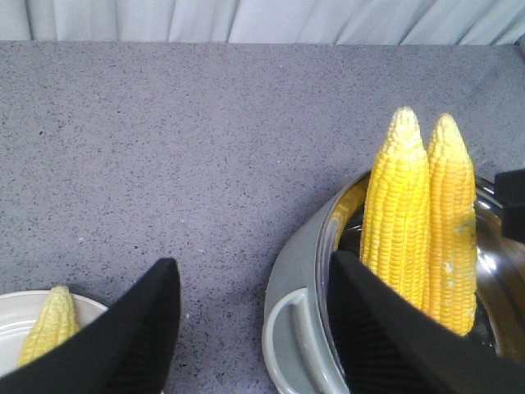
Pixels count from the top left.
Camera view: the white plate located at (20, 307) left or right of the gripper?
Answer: Left.
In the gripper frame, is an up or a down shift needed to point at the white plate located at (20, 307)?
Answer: Down.
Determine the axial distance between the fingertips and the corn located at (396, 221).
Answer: 161 mm.
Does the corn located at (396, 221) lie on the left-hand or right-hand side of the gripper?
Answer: Right.
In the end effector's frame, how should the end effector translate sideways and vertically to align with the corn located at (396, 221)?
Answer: Right: 106 mm; down: 64 mm.
